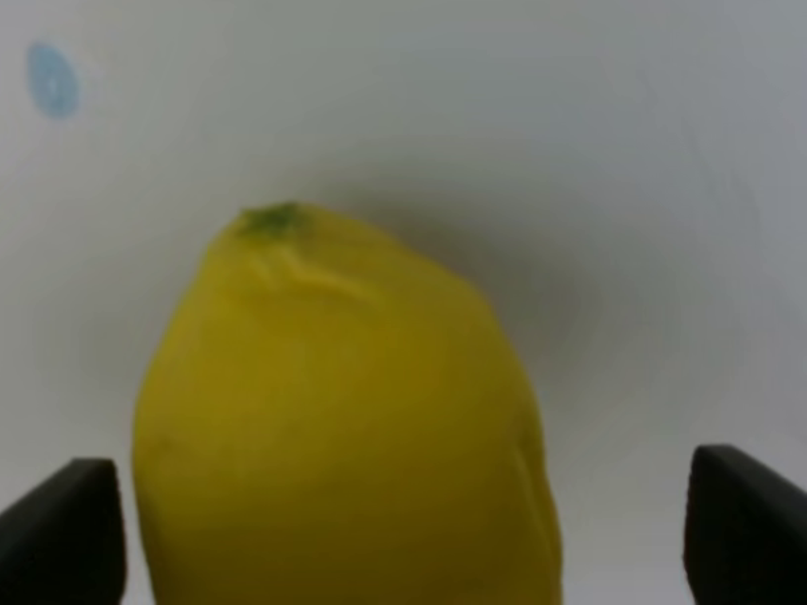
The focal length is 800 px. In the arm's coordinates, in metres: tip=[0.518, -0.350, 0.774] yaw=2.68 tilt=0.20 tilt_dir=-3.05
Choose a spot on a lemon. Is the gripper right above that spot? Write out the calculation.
Lemon: pixel (347, 416)
Going straight down, the gripper lands at: (408, 496)
Offset right in the picture ≈ -0.011 m
Offset up in the picture ≈ 0.019 m
Picture right, in the arm's axes = (cos(yaw), sin(yaw)) = (cos(2.68), sin(2.68)) = (-0.895, 0.445)
Picture up, in the arm's axes = (-sin(yaw), cos(yaw)) = (-0.445, -0.895)
Move = offset right * picture right + offset up * picture up = -0.011 * (-0.895, 0.445) + 0.019 * (-0.445, -0.895) = (0.001, -0.022) m
Goal = tip + move = (0.518, -0.350) + (0.001, -0.022) = (0.519, -0.372) m
Length of the move = sqrt(0.001^2 + (-0.022)^2) = 0.022 m
Lined up (within 0.02 m)? 0.022 >= 0.02, so no
